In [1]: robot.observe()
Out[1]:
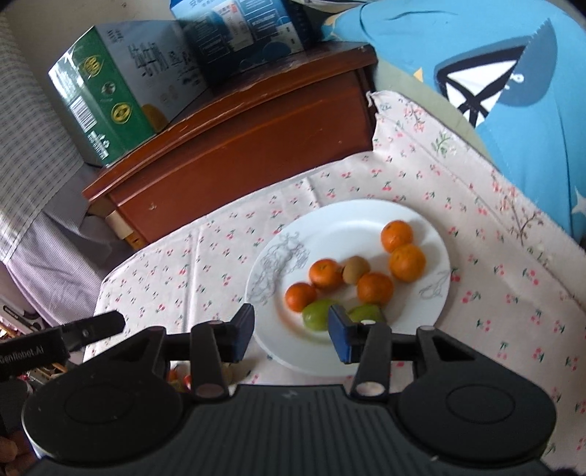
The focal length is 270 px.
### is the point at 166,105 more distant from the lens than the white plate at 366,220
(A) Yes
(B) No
(A)

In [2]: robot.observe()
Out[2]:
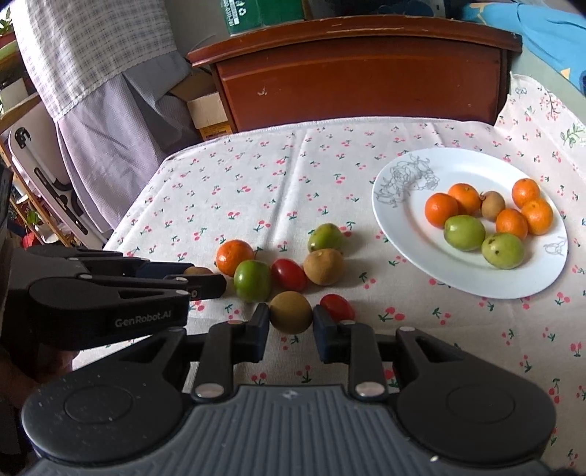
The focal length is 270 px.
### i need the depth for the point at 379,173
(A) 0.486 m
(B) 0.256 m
(B)

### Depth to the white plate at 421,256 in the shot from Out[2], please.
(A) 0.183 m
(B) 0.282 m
(A)

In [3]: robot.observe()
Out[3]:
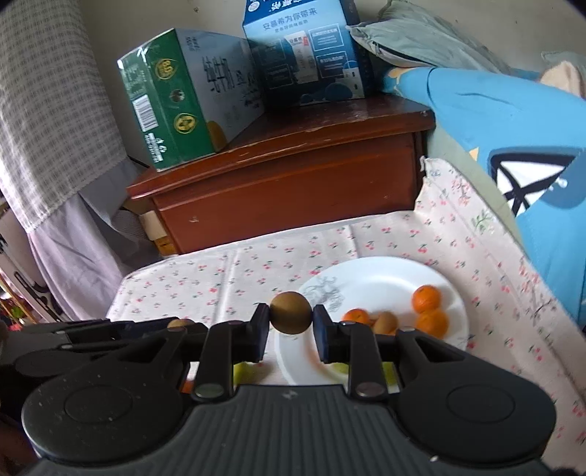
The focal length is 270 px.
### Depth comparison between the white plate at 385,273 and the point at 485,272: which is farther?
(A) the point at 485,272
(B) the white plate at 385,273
(B)

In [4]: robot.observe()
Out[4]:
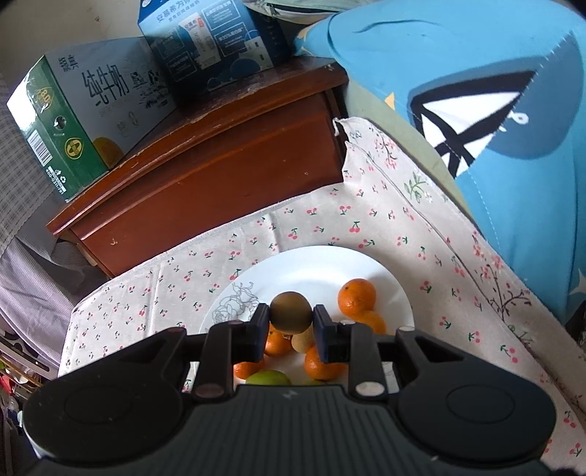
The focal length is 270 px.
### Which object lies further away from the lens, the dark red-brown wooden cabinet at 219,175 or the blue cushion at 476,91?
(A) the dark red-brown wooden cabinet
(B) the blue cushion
(A)

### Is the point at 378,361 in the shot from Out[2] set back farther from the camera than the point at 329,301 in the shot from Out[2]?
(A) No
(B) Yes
(A)

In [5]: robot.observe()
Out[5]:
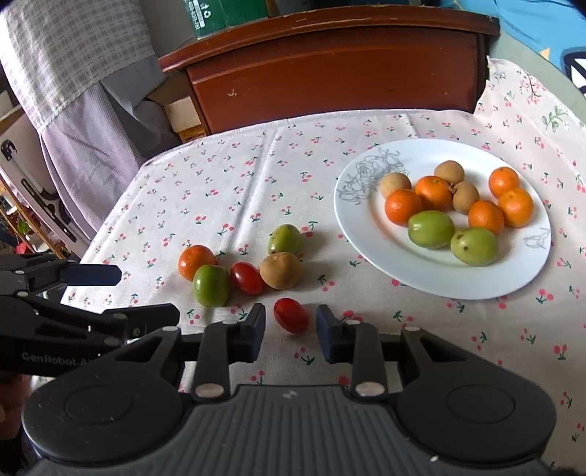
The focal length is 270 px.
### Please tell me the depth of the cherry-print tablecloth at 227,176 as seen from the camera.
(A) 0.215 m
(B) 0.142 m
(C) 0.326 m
(C)

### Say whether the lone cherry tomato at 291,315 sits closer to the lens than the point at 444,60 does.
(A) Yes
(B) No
(A)

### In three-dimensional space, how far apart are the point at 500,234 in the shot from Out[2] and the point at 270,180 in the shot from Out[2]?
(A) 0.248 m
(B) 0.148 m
(A)

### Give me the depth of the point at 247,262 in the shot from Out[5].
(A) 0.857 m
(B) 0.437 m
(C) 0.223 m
(C)

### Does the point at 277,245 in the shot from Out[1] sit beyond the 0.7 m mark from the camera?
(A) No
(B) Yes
(A)

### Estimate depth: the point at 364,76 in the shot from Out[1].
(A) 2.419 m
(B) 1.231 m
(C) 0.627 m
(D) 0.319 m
(D)

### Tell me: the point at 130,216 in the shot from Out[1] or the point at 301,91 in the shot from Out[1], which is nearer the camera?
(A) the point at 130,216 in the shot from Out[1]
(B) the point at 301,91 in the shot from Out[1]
(B)

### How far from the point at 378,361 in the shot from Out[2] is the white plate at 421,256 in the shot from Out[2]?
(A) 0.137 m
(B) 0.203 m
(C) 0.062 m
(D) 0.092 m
(A)

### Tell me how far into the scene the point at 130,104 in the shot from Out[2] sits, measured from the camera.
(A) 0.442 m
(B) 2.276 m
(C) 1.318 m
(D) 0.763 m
(A)

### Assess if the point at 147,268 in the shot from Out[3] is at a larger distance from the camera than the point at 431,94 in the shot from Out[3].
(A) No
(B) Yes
(B)

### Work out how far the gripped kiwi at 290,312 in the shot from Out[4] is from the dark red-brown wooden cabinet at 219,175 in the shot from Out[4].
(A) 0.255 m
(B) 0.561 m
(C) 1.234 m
(A)

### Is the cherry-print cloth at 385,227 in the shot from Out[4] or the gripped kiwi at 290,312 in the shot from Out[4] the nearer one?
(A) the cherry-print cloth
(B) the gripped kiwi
(B)

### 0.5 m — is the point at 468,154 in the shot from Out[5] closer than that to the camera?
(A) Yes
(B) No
(A)

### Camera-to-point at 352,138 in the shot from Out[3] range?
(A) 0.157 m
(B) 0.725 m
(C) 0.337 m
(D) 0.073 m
(C)

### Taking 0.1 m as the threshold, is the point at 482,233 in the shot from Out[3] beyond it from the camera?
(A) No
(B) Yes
(B)

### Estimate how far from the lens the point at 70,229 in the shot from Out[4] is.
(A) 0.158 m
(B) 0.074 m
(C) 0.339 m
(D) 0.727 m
(C)

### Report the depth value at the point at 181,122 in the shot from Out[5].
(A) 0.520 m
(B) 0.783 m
(A)

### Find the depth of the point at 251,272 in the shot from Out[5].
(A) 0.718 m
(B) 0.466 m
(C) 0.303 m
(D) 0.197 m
(D)

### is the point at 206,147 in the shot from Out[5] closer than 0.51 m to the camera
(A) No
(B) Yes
(B)

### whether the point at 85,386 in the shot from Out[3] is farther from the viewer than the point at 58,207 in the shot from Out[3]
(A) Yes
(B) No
(B)

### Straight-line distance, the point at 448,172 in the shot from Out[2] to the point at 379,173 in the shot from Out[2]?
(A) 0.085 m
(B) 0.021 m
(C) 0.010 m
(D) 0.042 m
(A)

